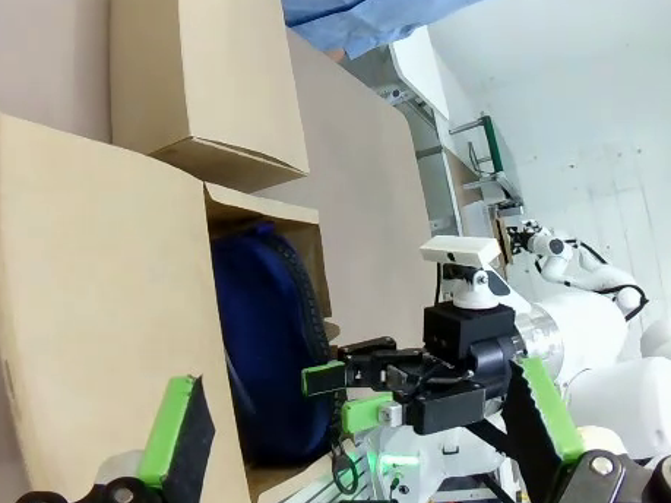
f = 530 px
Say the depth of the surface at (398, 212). 103.3 centimetres
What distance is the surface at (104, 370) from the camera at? 23.6 centimetres
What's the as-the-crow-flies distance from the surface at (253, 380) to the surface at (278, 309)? 6.6 centimetres
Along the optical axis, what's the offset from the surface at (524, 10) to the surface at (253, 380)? -232.8 centimetres
